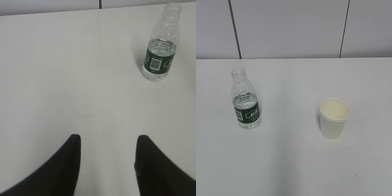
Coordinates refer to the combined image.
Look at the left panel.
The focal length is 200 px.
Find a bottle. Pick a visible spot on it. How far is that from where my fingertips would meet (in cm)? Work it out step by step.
Where the fingertips would meet: pixel (111, 150), depth ≈ 12.0 cm
Bottle: pixel (160, 49), depth ≈ 38.6 cm
Ahead = object depth - fingertip depth = 38.6 - 12.0 = 26.6 cm
Right of the fingertips ≈ 10.1 cm
Down from the fingertips ≈ -11.6 cm
Total distance = √(ahead² + right² + down²) = √(26.6² + 10.1² + (-11.6)²) = 30.7 cm
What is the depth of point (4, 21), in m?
0.637
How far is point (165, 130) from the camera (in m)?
0.369
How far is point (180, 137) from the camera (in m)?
0.359
